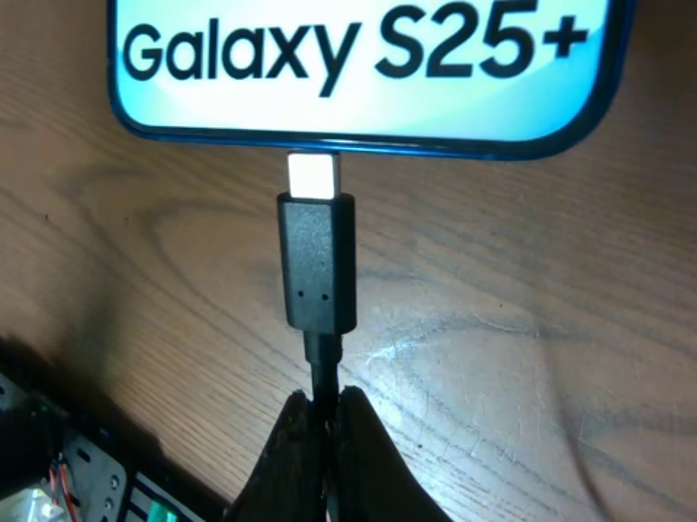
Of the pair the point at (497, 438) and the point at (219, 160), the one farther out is the point at (219, 160).
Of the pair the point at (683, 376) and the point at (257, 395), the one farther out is the point at (257, 395).
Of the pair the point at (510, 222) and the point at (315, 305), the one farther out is the point at (510, 222).
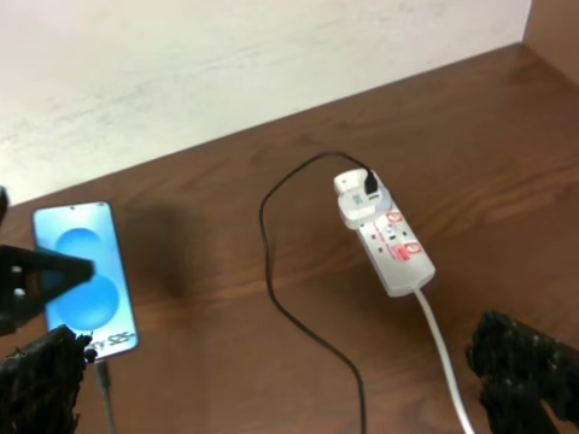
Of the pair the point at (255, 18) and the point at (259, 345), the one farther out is the point at (255, 18).
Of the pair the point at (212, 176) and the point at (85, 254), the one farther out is the point at (212, 176).
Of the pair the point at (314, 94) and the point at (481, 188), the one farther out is the point at (314, 94).
